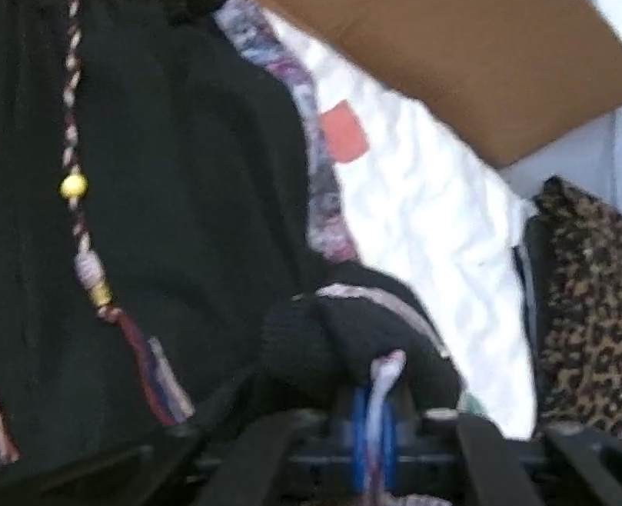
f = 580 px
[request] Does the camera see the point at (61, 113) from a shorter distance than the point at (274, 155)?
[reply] Yes.
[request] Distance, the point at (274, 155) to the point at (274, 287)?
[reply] 7.5 cm.
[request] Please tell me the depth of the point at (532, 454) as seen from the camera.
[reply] 8.9 cm.
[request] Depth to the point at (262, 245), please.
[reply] 30.8 cm.
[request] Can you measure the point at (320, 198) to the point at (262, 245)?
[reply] 5.7 cm.
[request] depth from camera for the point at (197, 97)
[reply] 31.9 cm.
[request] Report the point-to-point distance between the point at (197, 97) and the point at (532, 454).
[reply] 28.4 cm.
